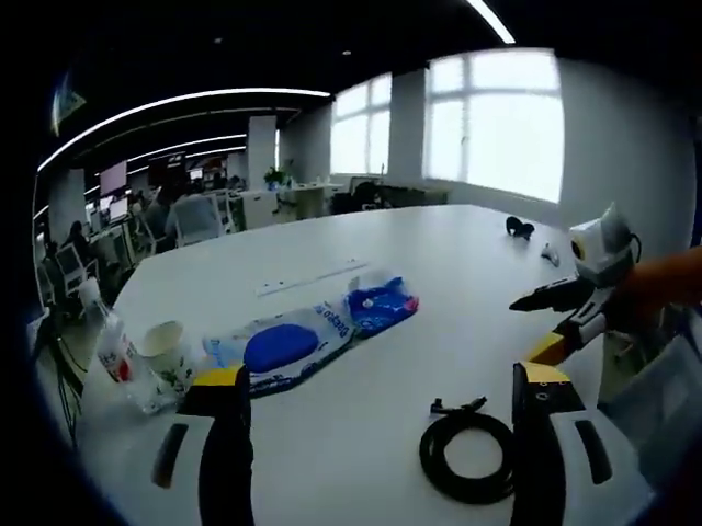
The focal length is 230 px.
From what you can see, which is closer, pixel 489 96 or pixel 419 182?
pixel 489 96

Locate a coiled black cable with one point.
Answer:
(470, 457)

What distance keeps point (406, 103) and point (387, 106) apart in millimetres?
472

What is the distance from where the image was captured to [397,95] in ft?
8.751

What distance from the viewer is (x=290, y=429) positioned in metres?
0.189

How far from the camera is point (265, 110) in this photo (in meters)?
3.986

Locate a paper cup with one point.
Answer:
[167, 351]

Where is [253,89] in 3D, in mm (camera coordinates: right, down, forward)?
(-2026, -3067, 2623)

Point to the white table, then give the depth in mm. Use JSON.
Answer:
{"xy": [461, 285], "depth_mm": 496}

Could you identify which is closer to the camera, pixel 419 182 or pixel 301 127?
pixel 419 182

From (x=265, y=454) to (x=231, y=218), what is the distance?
3271mm

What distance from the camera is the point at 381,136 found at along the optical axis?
10.674 feet

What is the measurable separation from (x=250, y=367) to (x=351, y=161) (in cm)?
425.7

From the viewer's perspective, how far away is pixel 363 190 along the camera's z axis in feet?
8.601

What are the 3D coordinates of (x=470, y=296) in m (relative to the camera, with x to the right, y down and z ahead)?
(0.200, 0.054, 0.452)

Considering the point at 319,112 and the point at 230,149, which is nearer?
the point at 319,112

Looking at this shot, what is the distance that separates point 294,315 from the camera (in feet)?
1.170

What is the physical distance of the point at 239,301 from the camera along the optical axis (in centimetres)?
40.3

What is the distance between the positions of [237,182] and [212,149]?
4.759ft

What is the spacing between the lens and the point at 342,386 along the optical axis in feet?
0.824
